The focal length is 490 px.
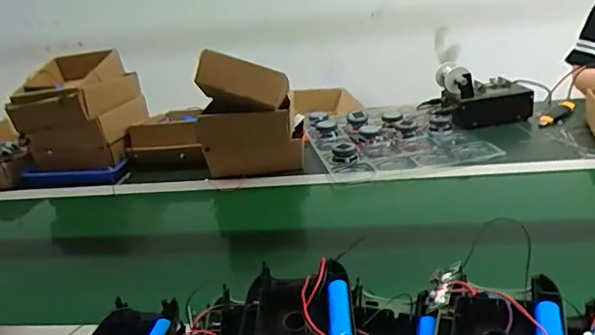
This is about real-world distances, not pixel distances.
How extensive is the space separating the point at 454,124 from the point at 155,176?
0.719 metres

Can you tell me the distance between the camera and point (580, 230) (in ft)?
2.470

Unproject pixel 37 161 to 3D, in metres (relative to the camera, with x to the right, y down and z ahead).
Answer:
(-0.591, -0.014, 1.115)

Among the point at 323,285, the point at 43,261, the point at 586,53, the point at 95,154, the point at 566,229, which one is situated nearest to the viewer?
the point at 323,285

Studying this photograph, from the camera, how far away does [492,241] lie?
28.42 inches

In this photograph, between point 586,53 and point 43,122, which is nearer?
point 43,122

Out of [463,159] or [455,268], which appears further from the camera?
[463,159]

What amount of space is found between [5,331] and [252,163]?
53.3 cm

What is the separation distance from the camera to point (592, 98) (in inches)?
42.28

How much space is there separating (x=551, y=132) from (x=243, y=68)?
2.254 ft

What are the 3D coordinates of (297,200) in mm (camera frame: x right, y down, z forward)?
(1, 67, 1011)

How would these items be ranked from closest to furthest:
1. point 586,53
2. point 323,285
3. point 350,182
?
point 323,285
point 350,182
point 586,53

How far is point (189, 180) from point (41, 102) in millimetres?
367

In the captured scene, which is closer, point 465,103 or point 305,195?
point 305,195

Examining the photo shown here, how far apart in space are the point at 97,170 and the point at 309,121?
51.5cm

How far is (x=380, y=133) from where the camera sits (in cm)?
113.1

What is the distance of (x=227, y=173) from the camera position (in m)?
1.056

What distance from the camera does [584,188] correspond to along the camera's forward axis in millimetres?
917

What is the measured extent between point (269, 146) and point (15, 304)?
1.747ft

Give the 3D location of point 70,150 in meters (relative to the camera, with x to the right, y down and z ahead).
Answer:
(-0.509, -0.037, 1.099)

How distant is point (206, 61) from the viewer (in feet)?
2.985

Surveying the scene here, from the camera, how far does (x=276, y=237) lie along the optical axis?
82.5cm

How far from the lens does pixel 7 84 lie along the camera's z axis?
1050mm
